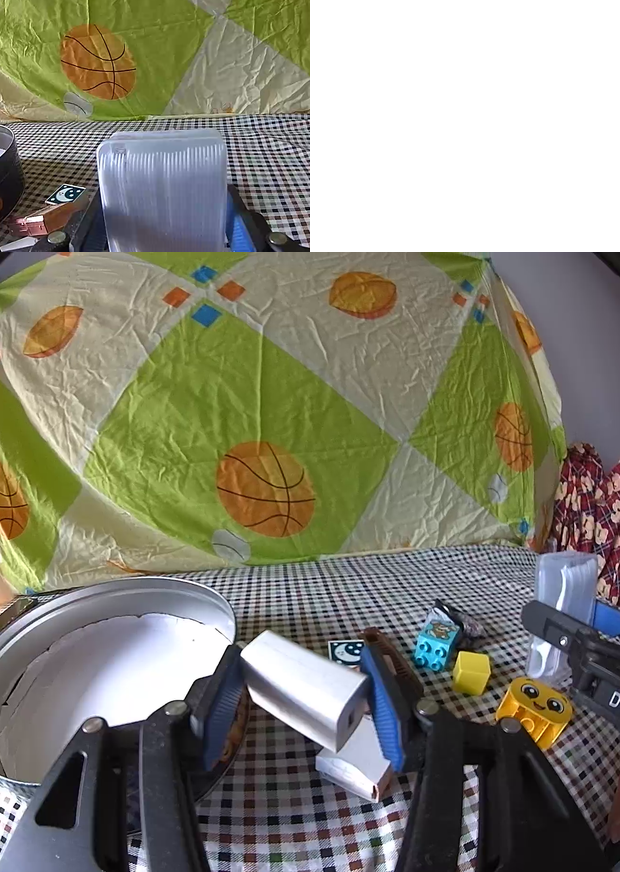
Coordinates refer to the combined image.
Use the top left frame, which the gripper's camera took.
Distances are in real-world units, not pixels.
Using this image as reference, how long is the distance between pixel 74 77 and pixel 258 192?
40.2 cm

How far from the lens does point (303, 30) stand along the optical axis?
400 mm

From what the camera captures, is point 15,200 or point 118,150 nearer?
point 118,150

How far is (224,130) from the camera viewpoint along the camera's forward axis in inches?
17.27

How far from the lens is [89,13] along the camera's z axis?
0.422 metres

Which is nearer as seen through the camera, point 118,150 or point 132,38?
point 118,150

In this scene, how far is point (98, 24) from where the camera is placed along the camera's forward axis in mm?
431

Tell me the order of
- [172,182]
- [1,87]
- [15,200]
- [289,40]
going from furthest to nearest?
1. [1,87]
2. [289,40]
3. [15,200]
4. [172,182]

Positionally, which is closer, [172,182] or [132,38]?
[172,182]

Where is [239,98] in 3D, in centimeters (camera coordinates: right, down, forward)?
(17.3, -5.7, 47.7)

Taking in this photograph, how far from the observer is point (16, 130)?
505mm

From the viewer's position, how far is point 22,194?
28.5 centimetres

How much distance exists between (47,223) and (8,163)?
0.131 m

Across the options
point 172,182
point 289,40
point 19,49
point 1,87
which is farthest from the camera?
point 1,87

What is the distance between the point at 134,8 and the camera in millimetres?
417

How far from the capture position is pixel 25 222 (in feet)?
0.589

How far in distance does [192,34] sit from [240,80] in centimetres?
13.2

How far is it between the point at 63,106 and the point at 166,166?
0.485 meters

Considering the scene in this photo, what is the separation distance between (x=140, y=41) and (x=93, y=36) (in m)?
0.093

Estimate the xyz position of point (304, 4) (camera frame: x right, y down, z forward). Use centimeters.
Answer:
(29.7, -24.4, 38.0)

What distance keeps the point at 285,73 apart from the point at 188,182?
44.5 cm

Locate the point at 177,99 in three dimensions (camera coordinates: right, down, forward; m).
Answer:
(0.045, -0.054, 0.494)

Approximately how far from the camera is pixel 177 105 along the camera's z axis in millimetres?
501
